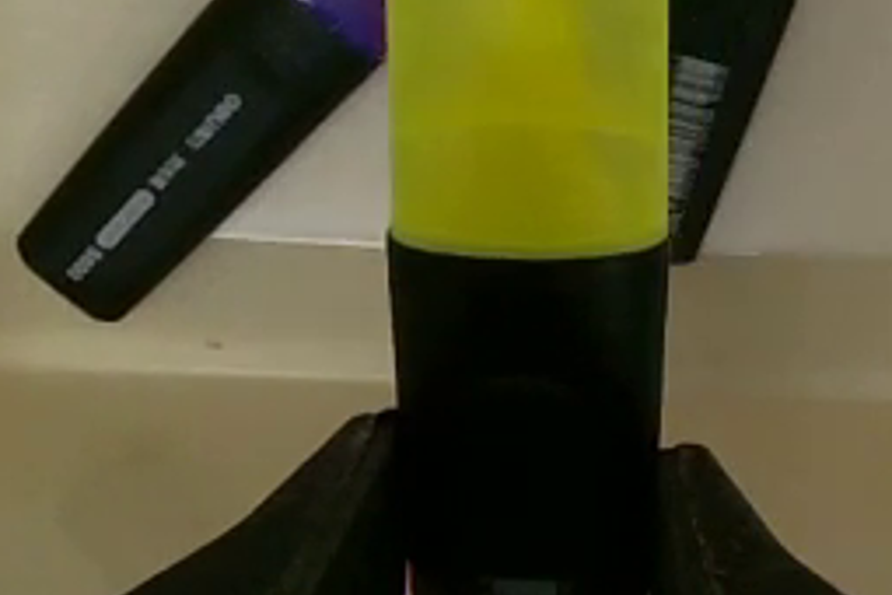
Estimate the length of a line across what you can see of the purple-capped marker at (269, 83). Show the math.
True span ≈ 2.7 cm
Edges: (197, 16), (317, 128)
Apparent span = sqrt((317 - 197)^2 + (128 - 16)^2) = 164 px
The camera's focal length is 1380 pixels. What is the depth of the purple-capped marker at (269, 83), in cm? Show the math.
Distance = focal length * true span / apparent span = 1380 * 2.7 / 164 = 22.7 cm
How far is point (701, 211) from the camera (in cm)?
24.3
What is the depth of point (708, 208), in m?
0.244
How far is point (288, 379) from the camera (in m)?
0.265
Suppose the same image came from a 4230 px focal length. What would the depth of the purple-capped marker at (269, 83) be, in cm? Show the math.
Distance = focal length * true span / apparent span = 4230 * 2.7 / 164 = 69.6 cm
